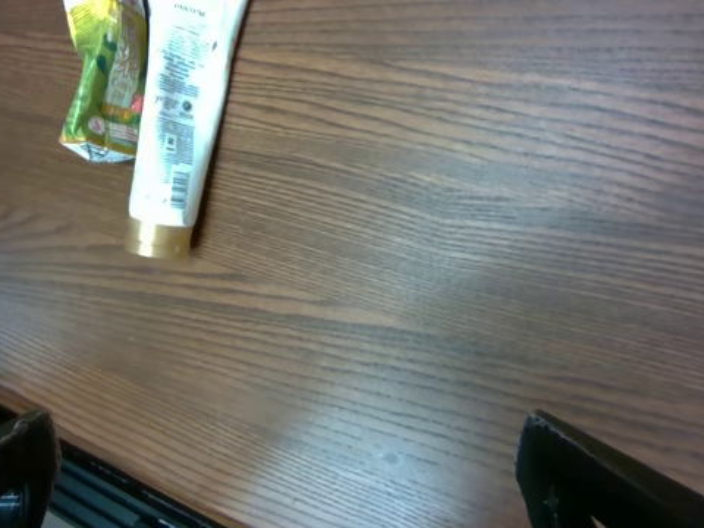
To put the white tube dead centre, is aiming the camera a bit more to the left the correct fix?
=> yes
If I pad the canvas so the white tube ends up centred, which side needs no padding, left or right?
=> right
